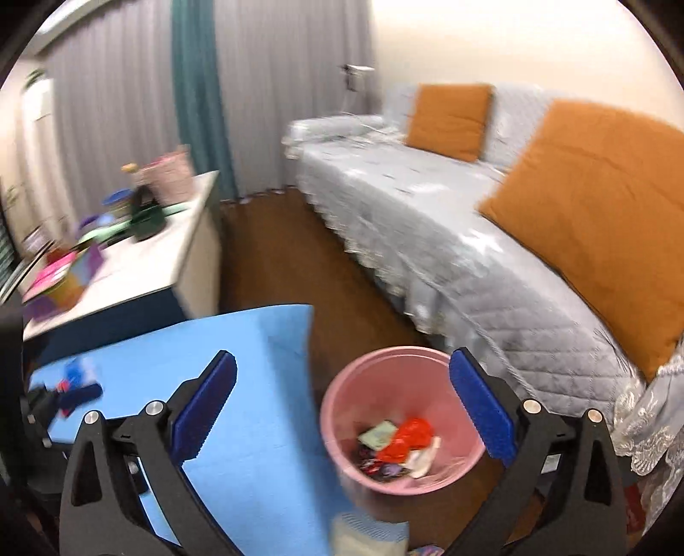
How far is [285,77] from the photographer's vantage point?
160.6 cm

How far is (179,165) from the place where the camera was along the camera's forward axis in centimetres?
75.4

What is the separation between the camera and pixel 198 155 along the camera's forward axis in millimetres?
1687

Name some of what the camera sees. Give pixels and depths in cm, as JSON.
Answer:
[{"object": "pink bin", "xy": [342, 411], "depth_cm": 39.7}, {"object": "crumpled red bag", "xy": [404, 439], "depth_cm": 45.0}]

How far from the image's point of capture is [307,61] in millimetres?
1575

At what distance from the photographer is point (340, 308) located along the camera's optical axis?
93.1cm

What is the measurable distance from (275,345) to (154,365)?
9.22 inches

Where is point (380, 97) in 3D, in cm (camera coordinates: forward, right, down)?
(186.8, 33.4, -160.4)

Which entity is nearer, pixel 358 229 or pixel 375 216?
pixel 375 216

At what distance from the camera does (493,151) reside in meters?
0.906

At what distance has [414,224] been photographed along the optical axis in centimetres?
57.2

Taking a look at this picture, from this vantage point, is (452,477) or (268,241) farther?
(268,241)

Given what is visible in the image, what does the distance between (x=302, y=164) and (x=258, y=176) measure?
30.67 inches

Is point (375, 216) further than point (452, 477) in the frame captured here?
Yes

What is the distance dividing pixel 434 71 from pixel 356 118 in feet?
2.129

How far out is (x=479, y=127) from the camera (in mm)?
883

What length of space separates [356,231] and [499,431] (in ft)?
2.833

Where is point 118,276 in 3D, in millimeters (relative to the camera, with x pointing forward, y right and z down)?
(437, -509, -9)
